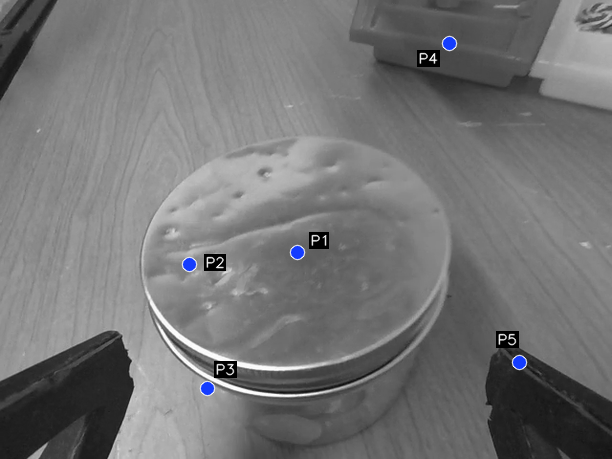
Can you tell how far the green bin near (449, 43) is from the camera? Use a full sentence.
Looking through the camera, the green bin near (449, 43) is about 237 mm away.
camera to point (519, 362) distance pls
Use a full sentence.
Looking through the camera, point (519, 362) is about 80 mm away.
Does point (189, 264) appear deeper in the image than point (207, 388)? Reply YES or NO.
NO
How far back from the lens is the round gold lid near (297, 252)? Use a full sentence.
Seen from the camera, the round gold lid near (297, 252) lies at a depth of 95 mm.
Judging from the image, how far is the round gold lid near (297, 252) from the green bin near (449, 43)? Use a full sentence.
The green bin near (449, 43) lies at a distance from the round gold lid near (297, 252) of about 211 mm.
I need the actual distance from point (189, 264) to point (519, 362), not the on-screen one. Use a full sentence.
As the crow flies, point (189, 264) to point (519, 362) is 80 mm.
